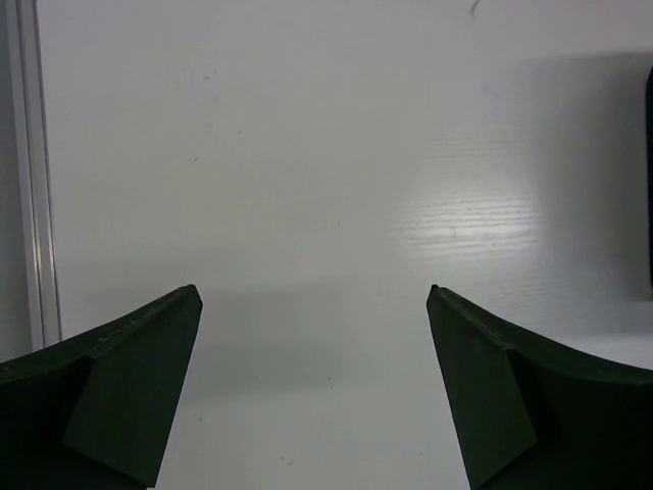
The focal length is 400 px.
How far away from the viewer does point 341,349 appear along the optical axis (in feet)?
0.997

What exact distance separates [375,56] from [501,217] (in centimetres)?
15.6

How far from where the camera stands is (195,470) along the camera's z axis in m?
0.309

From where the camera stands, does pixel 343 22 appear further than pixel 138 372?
Yes

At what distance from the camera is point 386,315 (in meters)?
0.302

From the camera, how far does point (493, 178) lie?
299mm

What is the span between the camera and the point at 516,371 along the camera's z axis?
0.266 feet

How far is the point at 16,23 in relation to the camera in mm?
324

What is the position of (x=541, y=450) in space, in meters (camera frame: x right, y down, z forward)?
(0.038, 0.037, 0.072)

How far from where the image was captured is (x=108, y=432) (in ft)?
0.292

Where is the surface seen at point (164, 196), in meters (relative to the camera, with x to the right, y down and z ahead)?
(-0.131, -0.039, 0.314)

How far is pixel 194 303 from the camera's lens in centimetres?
14.6

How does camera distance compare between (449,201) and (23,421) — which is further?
(449,201)

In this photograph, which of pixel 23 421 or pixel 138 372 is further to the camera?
pixel 138 372

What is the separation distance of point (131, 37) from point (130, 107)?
2.25 inches

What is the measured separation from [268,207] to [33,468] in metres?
0.250

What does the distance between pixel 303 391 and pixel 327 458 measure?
5.4 centimetres

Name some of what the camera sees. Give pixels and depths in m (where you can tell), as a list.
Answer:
- dark strip (652, 179)
- metal rail (31, 174): 0.321 m
